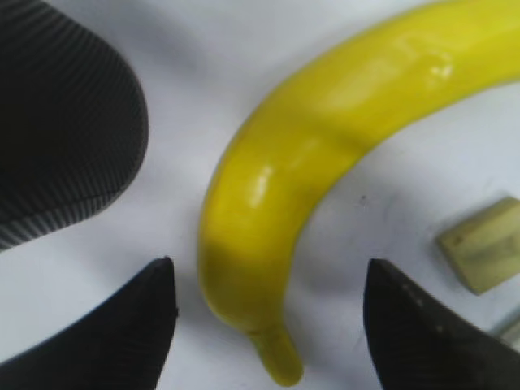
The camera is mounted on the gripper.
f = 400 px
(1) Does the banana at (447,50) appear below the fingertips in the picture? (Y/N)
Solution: N
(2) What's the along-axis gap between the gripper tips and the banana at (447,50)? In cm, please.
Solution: 3.8
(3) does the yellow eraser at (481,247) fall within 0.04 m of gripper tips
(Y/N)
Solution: N
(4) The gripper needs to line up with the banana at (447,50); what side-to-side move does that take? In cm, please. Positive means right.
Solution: 5.9
